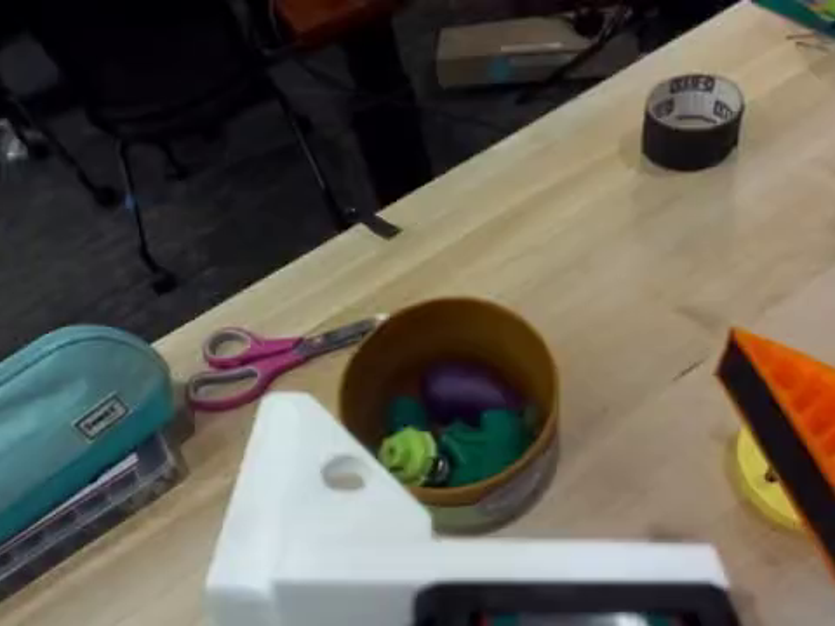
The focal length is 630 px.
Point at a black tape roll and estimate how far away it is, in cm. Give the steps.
Pixel: (696, 103)
Edges: (693, 75), (693, 169)
Span in pixels = 169 - 75 = 94 px
True span ≈ 9.4 cm
Distance from the camera = focal length · true span / span in pixels = 630 · 9.4 / 94 = 63.0 cm
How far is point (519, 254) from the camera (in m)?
0.582
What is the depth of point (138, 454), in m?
0.493
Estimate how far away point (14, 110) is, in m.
2.940
